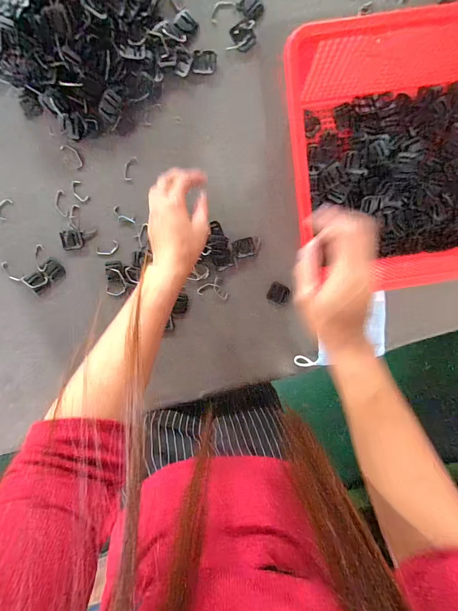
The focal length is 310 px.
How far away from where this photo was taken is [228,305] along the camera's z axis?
51.8 cm

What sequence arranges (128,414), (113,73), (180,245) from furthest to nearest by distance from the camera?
(113,73) → (180,245) → (128,414)

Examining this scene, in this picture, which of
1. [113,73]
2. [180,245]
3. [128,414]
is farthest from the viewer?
[113,73]

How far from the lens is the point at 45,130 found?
0.46 meters

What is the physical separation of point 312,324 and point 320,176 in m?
0.28

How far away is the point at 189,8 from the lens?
1.451ft

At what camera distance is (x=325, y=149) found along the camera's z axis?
470 mm

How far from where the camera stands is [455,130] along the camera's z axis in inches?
18.36

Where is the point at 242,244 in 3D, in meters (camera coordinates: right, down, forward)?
(0.022, -0.098, 0.498)

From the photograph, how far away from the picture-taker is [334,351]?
0.984ft

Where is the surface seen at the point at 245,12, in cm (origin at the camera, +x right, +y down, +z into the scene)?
(2.3, -41.8, 44.1)

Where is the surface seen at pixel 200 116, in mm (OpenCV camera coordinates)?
(-44, -286, 468)

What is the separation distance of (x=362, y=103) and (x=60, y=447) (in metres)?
0.57

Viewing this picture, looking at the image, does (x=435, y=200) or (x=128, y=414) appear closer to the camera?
(x=128, y=414)

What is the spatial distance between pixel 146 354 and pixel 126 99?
0.39 meters

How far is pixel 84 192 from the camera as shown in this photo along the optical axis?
0.48 meters

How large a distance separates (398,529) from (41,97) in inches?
26.56

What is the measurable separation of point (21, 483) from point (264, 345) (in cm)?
37.9

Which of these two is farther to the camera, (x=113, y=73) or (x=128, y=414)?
(x=113, y=73)

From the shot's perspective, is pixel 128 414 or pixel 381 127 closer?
pixel 128 414

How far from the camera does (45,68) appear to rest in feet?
1.40

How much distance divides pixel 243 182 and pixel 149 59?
21.5cm

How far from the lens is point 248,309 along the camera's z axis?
0.52 meters
